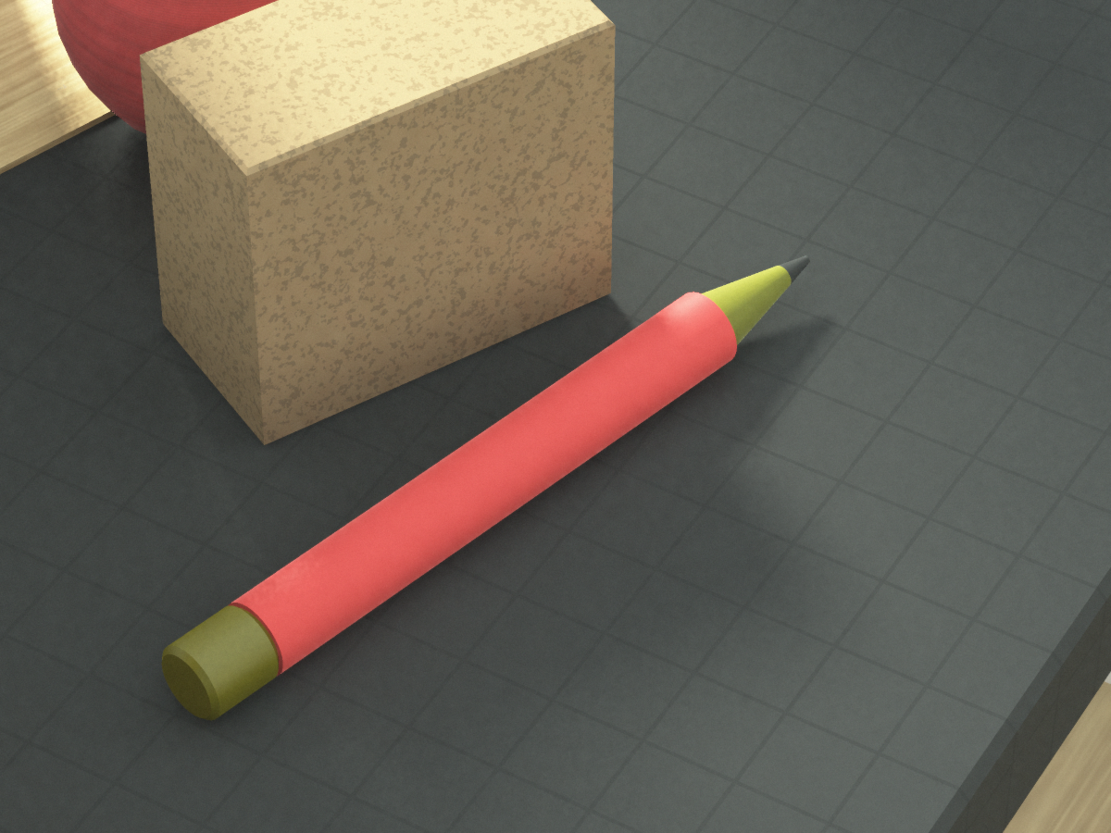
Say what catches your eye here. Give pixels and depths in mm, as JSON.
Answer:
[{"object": "box", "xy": [375, 190], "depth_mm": 704}]

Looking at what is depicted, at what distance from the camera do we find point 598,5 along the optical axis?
32.06 inches

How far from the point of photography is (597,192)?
29.00 inches

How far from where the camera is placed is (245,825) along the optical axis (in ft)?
2.197

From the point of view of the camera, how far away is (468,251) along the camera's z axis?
2.385ft

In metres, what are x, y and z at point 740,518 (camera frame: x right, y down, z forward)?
(0.031, 0.017, 0.717)

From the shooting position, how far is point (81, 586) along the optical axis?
70.6 cm

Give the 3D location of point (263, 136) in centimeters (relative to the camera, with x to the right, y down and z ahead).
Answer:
(-4.8, -4.6, 69.1)

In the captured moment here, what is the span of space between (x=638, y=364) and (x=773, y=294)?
34 mm

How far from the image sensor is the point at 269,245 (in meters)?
0.698

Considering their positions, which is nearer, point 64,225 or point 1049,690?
point 1049,690

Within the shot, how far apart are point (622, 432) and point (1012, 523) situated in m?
0.068

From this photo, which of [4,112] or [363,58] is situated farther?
[4,112]

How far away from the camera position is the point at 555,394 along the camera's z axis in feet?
2.358

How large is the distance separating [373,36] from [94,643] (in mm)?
111

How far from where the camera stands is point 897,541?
2.342 feet

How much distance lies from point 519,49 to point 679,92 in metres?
0.094

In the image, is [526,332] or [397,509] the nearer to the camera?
[397,509]
